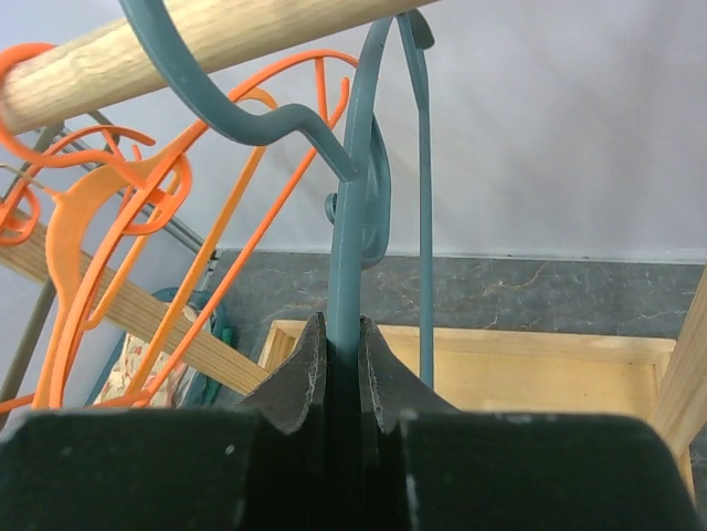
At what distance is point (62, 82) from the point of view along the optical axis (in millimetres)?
180

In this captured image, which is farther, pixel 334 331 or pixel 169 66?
pixel 334 331

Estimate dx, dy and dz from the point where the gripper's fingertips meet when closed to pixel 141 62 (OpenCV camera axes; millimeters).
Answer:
(-76, -96, 10)

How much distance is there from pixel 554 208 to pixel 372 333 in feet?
1.743

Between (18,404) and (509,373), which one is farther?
(509,373)

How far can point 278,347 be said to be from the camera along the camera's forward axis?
737 millimetres

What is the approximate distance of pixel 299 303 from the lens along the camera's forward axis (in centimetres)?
81.4

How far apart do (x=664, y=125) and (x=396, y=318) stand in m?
0.434

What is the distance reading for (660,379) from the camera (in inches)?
19.48

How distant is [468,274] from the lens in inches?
27.38

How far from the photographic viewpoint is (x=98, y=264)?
251mm

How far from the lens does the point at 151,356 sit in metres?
0.377

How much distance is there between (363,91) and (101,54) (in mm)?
104

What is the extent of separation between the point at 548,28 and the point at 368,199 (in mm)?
330

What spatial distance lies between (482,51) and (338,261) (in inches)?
14.82

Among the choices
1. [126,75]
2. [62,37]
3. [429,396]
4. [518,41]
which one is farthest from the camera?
[62,37]

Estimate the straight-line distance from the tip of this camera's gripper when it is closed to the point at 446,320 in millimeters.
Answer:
547

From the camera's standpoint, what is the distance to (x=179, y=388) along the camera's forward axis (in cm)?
73.9

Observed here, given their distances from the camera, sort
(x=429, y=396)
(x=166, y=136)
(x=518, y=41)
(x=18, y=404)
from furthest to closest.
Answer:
1. (x=166, y=136)
2. (x=518, y=41)
3. (x=18, y=404)
4. (x=429, y=396)

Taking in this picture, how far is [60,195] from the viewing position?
30.0cm

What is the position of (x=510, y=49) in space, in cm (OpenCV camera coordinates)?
(15.0, -20.4, 40.4)

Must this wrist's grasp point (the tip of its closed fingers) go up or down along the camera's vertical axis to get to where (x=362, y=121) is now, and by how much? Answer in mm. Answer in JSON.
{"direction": "up", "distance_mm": 71}

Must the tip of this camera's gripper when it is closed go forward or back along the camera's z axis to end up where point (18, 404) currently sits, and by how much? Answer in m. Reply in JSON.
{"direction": "forward", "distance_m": 0.159}

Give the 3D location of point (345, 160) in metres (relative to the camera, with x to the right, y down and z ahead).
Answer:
(-0.002, -0.033, 0.134)

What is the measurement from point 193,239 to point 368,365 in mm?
962

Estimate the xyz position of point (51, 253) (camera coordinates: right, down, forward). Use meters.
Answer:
(-0.207, -0.009, 0.294)

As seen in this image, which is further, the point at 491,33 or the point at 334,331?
the point at 491,33
